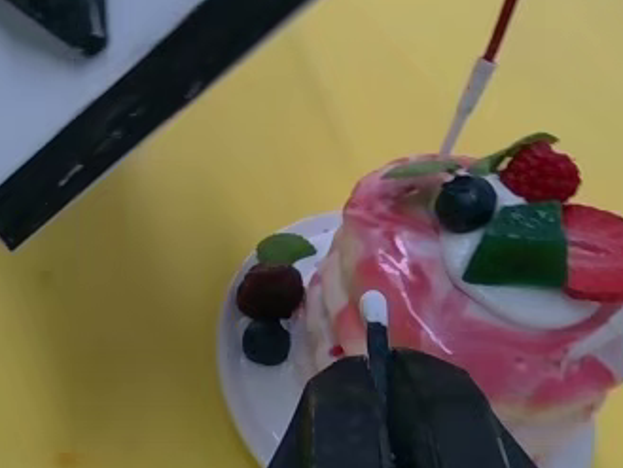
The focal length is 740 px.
(1) Need to know the nearer one: the surface at (x=372, y=440) or the match at (x=375, y=343). Return JSON.
Solution: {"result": "surface at (x=372, y=440)"}
